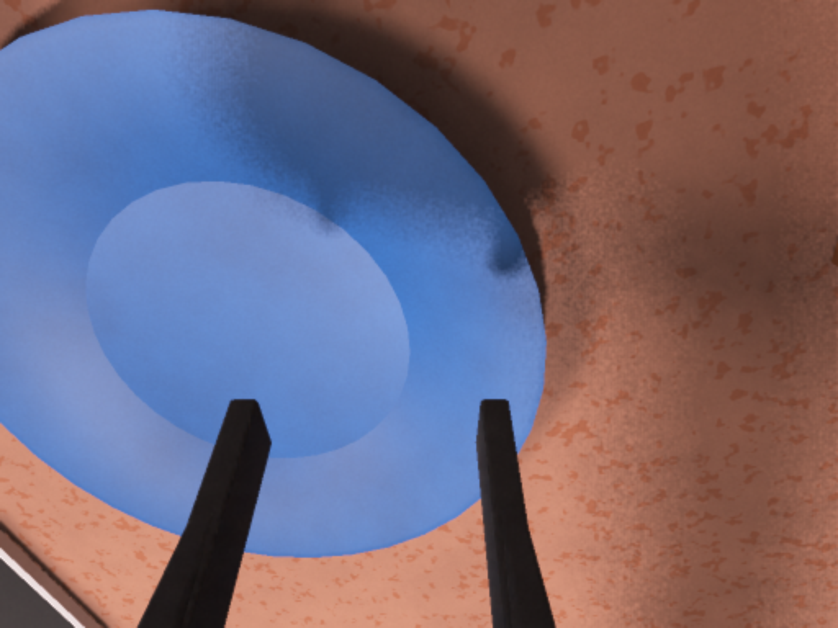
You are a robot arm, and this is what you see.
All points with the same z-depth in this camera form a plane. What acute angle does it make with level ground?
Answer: 31 deg
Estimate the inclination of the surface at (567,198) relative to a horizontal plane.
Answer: 0 deg
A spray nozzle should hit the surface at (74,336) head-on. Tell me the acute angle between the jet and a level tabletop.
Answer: 66 deg
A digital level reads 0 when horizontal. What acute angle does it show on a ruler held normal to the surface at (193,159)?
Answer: 66 deg
